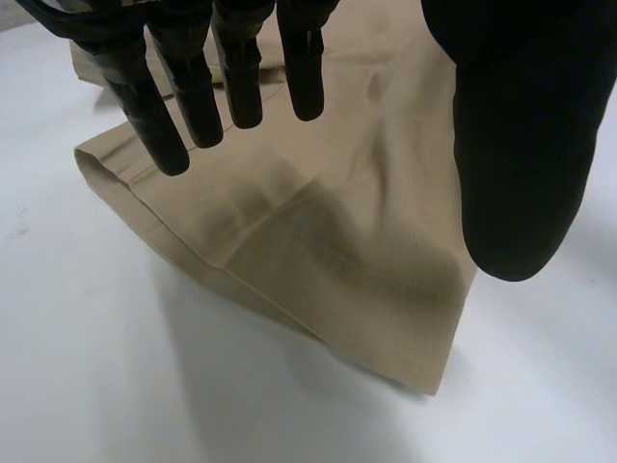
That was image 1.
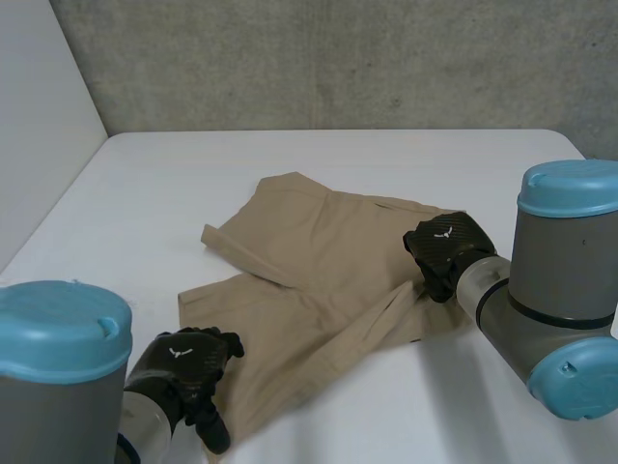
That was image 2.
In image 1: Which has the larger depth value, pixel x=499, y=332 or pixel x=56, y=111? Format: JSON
{"estimate": "pixel x=56, y=111"}
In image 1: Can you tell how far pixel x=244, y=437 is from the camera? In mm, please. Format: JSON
{"estimate_mm": 180}
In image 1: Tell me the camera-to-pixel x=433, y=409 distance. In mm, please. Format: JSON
{"estimate_mm": 180}
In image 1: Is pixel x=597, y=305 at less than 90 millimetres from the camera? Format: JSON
{"estimate": false}
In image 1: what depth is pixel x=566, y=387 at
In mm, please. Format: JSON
{"estimate_mm": 182}
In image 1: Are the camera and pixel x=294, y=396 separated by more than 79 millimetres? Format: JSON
{"estimate": true}
